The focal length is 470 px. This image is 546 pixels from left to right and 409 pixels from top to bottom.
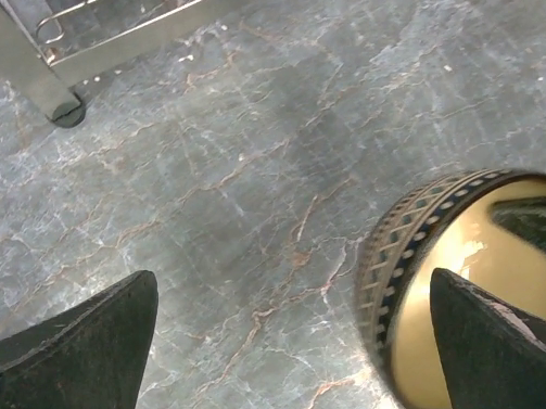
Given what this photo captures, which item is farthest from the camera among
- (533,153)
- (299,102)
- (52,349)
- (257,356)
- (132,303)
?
(533,153)

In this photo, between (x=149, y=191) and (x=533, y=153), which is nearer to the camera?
(x=149, y=191)

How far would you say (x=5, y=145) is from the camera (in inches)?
11.60

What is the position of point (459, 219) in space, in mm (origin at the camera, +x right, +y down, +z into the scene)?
(67, 6, 166)

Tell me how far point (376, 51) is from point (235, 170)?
0.442 ft

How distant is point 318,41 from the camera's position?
33.2 cm

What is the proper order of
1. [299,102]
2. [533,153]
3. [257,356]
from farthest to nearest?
[533,153], [299,102], [257,356]

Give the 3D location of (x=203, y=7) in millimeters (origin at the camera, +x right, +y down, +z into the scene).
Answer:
(-36, -103, 252)

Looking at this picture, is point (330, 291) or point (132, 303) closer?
point (132, 303)

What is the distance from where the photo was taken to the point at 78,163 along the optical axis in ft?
0.98

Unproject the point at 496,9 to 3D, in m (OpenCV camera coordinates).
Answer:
(0.173, -0.151, 0.357)

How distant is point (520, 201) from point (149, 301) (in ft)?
0.49

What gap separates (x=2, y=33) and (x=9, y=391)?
6.77 inches

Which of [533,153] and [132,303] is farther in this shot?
[533,153]

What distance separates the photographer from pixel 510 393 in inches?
3.48

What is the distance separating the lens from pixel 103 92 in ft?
1.01

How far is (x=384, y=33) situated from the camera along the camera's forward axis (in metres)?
0.34

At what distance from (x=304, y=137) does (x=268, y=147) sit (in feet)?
0.09

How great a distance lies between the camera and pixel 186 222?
0.30 metres

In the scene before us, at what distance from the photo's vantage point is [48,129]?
11.79 inches

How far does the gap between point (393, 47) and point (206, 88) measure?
0.14 meters

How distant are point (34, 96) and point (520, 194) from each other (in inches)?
9.51

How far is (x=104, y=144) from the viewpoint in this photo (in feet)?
1.00
